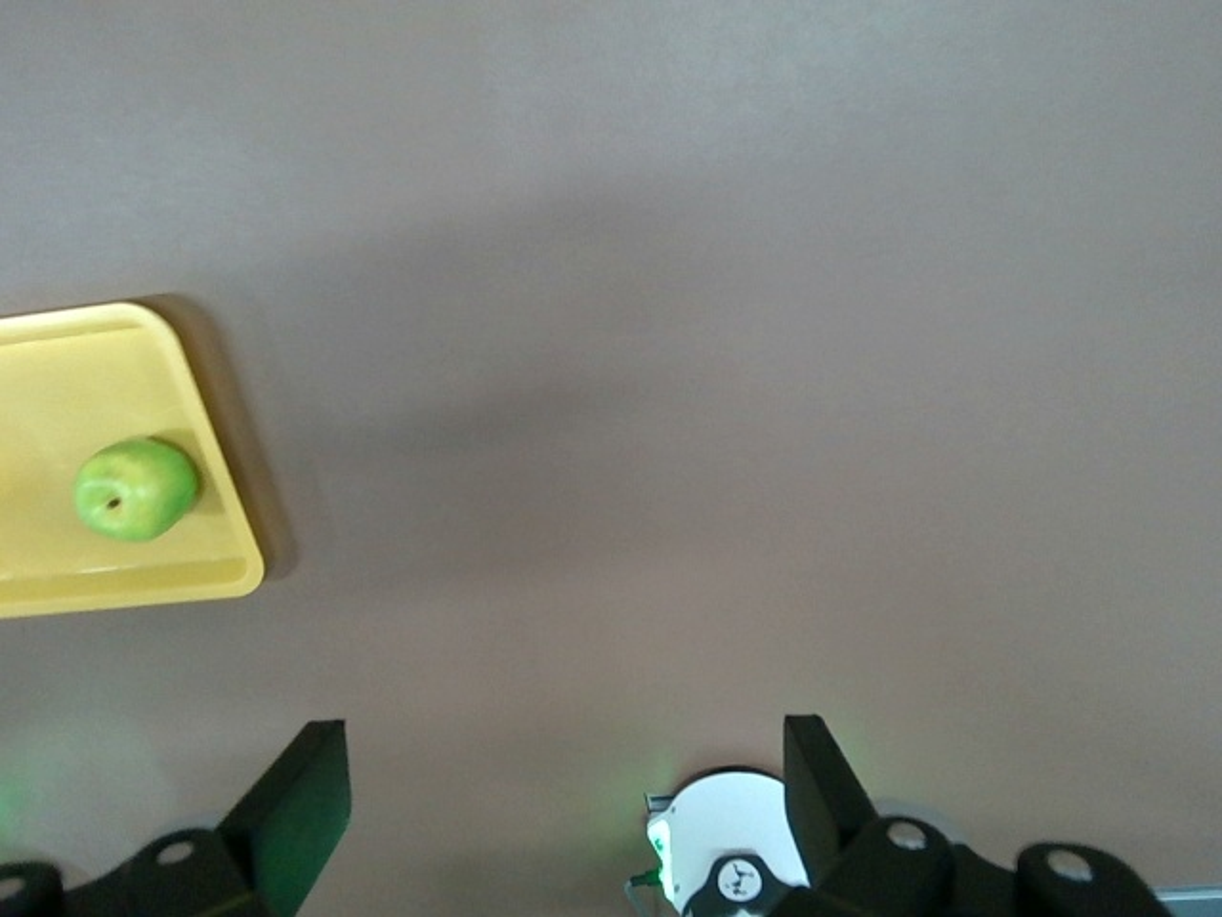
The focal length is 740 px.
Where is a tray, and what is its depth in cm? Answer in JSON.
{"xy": [79, 373], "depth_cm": 59.5}
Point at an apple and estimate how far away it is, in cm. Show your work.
Position in the image: (138, 488)
Opposite edges: (136, 438), (136, 541)
Apparent span = 541 − 438 = 103 px
Real span ≈ 8.2 cm
Distance from the camera = focal length × real span / apparent span = 740 × 8.2 / 103 = 58.9 cm
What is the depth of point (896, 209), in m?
0.506
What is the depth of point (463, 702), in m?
0.727
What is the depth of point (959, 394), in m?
0.561
